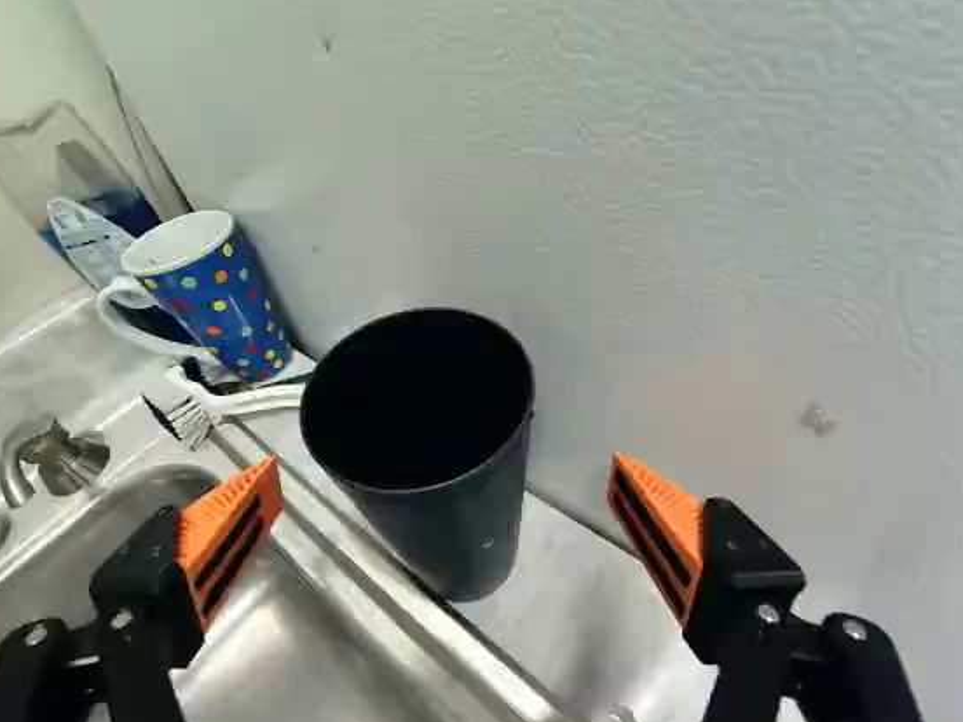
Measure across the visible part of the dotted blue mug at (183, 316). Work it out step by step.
Physical size ≈ 12.9 cm
Edges: (134, 341), (263, 276)
Size in pixels = √((263 - 134)² + (341 - 276)²) = 144 px
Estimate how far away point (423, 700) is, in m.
0.230
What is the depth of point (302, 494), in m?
0.325
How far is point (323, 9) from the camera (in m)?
0.155
